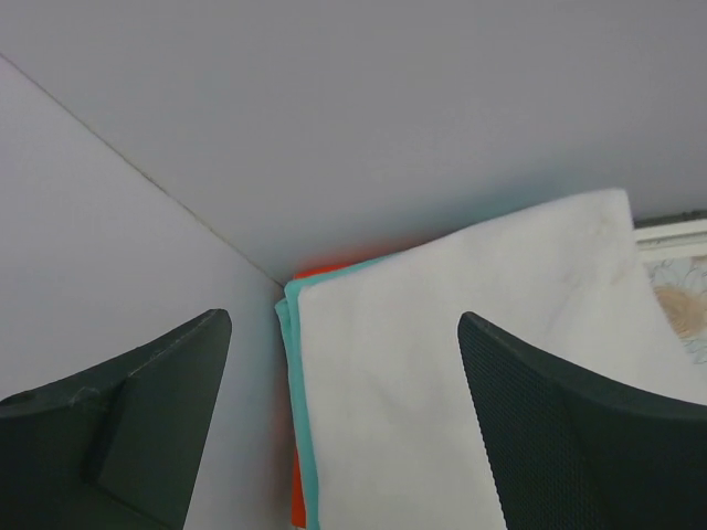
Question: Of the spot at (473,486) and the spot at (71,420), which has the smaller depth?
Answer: The spot at (71,420).

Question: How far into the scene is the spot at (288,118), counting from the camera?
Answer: 21.6 cm.

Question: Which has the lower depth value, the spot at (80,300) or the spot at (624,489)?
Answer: The spot at (624,489).

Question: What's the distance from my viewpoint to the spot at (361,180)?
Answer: 26.6 cm.

